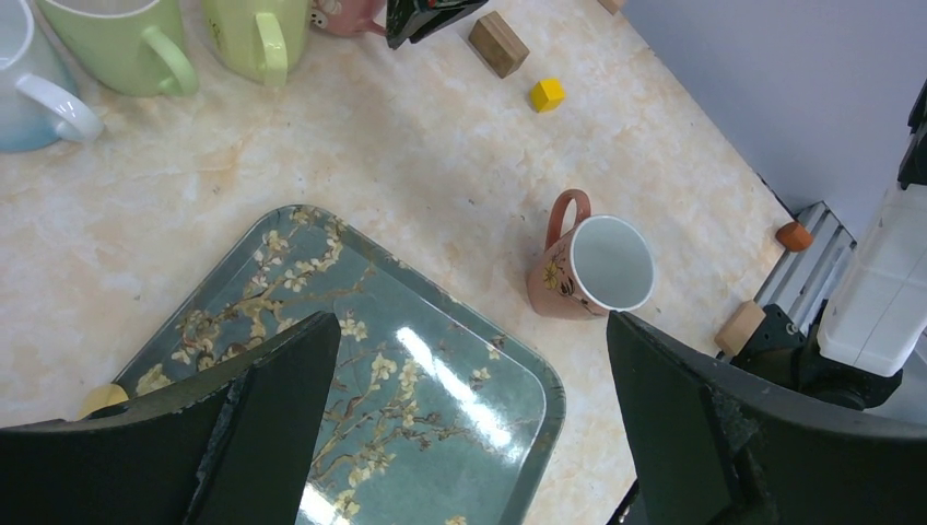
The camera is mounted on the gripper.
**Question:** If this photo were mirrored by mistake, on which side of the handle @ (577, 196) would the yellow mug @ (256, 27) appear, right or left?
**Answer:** right

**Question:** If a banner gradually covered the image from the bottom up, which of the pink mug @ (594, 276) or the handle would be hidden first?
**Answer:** the pink mug

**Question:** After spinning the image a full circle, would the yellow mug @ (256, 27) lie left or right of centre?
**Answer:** left

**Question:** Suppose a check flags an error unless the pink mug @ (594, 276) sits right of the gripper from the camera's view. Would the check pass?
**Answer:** yes

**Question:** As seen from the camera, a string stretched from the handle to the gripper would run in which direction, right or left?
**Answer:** left

